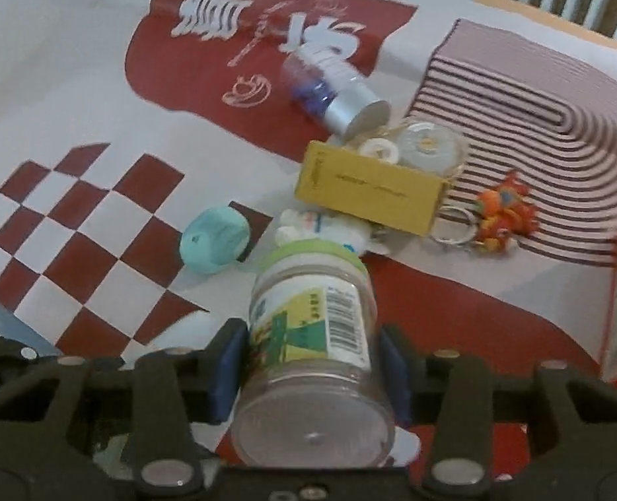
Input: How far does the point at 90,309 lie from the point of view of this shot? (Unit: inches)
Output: approx. 9.5 in
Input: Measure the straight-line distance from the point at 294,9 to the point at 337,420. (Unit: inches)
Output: approx. 13.7 in
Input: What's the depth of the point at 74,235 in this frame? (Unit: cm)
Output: approx. 25.8 cm
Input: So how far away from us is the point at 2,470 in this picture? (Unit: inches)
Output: approx. 2.0 in
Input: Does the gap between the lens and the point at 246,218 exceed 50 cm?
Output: no
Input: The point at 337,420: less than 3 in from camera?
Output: no
